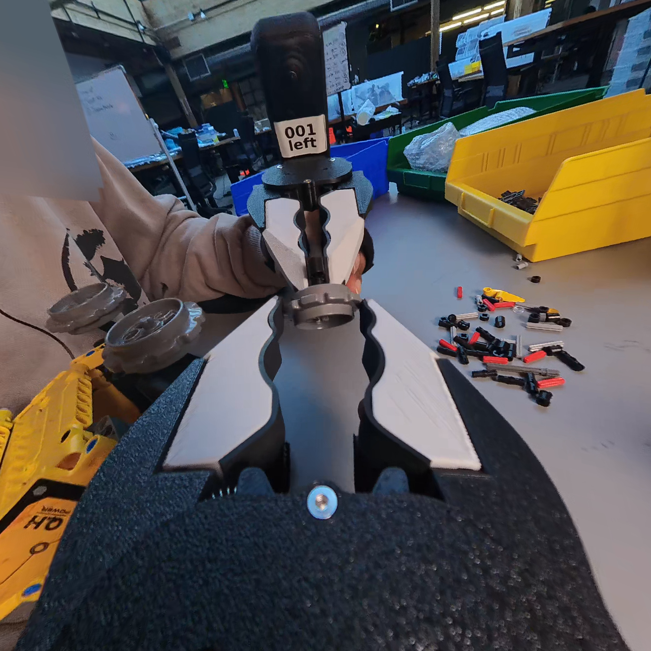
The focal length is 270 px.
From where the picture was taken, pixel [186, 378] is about 8.4 cm away.
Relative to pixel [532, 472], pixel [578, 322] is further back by 16.1 cm.
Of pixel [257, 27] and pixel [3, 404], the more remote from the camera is pixel [3, 404].
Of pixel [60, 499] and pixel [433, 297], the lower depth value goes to pixel [60, 499].
